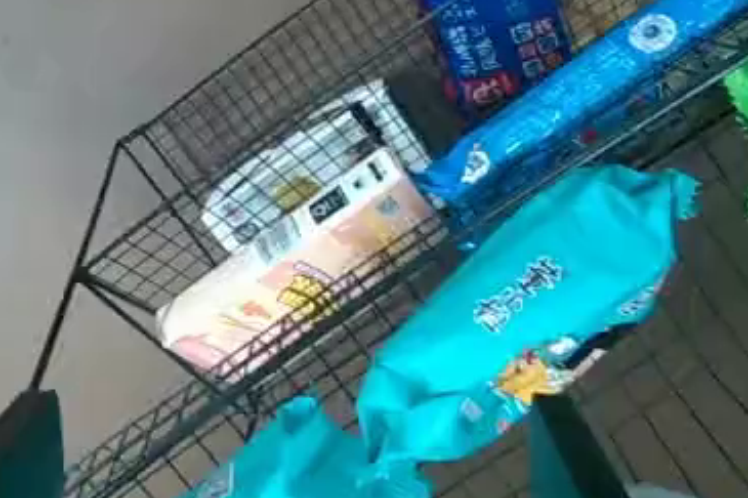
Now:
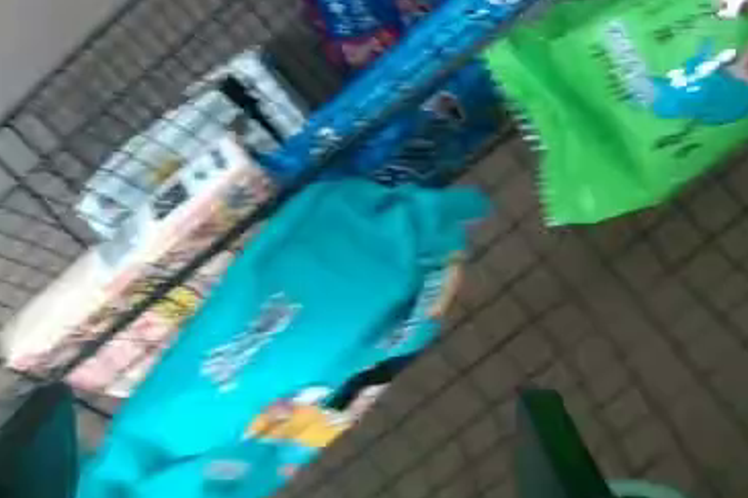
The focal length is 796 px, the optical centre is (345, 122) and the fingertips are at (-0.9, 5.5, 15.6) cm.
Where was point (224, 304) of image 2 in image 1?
[492, 263]
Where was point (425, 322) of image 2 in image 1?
[654, 295]
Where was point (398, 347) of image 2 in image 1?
[632, 313]
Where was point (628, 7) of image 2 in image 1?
out of view
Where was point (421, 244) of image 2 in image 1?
[673, 222]
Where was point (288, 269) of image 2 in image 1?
[550, 237]
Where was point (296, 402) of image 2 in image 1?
[541, 354]
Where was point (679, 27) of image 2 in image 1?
out of view
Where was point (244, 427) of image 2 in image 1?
[501, 369]
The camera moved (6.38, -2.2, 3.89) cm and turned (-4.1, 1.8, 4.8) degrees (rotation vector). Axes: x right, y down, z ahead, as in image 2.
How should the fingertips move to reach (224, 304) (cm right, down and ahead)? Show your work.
Match in image 1: (492, 263)
Lens distortion: small
Without the rotation = (492, 263) rotated by (4.1, -1.8, -4.8) degrees = (474, 193)
Parallax in x = 474 - 224 = 250 px
Pixels from centre = 474 - 345 = 129 px
Depth = (focal length · move right - pixels from centre · move ahead) / parallax = (796 · 6.38 - 129 · 3.89) / 250 = (5078.48 - 501.81) / 250 = 4576.67 / 250 = 18.3 cm
Right of the camera = (x - centre x) · depth / focal length = (224 - 345) · 18.3 / 796 = -2.8 cm
Down from the camera = (y - centre y) · depth / focal length = (304 - 122) · 18.3 / 796 = 4.2 cm
Offset = (right, down, depth) - fingertips = (-2.8, 4.2, 18.3) - (-0.9, 5.5, 15.6) = (-1.9, -1.3, 2.7) cm
Between the fingers? no
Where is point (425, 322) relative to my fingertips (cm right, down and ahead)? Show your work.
Match in image 1: (654, 295)
Lens distortion: small
Without the rotation = (654, 295) rotated by (4.1, -1.8, -4.8) degrees = (633, 210)
Parallax in x = 633 - 425 = 208 px
Pixels from centre = 633 - 345 = 288 px
Depth = (focal length · move right - pixels from centre · move ahead) / parallax = (796 · 6.38 - 288 · 3.89) / 208 = (5078.48 - 1120.32) / 208 = 3958.16 / 208 = 19.0 cm
Right of the camera = (x - centre x) · depth / focal length = (425 - 345) · 19.0 / 796 = 1.9 cm
Down from the camera = (y - centre y) · depth / focal length = (322 - 122) · 19.0 / 796 = 4.8 cm
Offset = (right, down, depth) - fingertips = (1.9, 4.8, 19.0) - (-0.9, 5.5, 15.6) = (2.8, -0.7, 3.4) cm
Between the fingers? no
